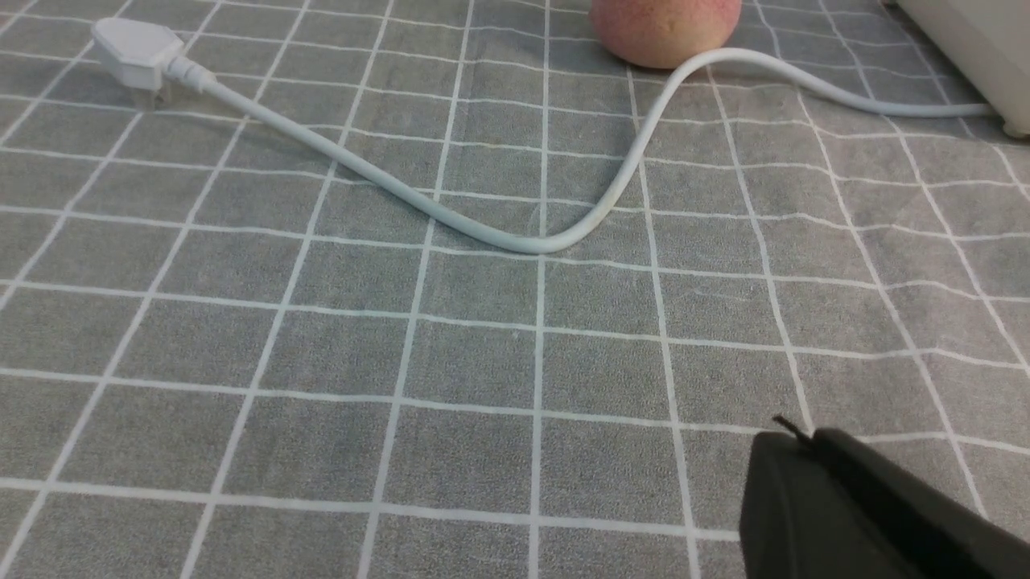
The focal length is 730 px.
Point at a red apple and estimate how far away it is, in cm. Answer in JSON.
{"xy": [653, 30], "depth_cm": 38.7}
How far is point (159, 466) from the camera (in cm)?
22.4
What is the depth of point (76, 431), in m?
0.23
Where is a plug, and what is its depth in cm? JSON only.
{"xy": [141, 47], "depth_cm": 32.2}
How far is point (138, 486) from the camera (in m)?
0.22
